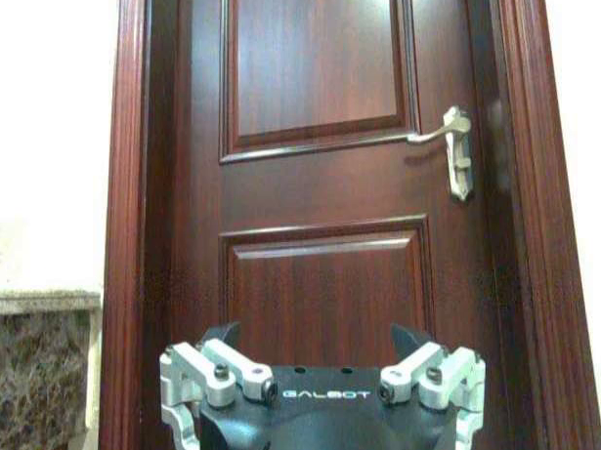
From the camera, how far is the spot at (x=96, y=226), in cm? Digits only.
65.3
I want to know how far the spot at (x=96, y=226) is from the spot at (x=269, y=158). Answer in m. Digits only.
0.372
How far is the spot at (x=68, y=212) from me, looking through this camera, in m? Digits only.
0.676
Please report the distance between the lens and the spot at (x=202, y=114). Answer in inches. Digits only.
29.5
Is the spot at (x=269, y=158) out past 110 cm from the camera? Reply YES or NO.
NO
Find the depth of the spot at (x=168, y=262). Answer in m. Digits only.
0.698
